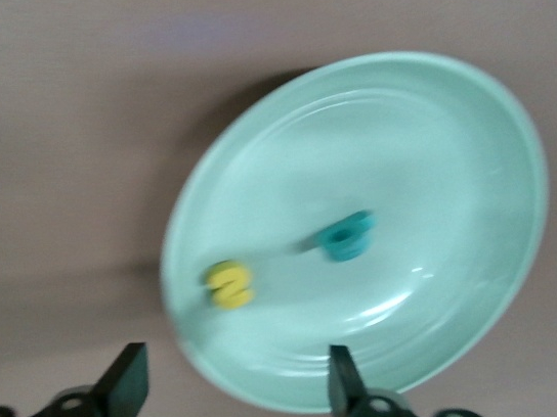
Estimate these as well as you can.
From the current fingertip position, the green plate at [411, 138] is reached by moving eight centimetres right, nine centimetres up and five centimetres forward.
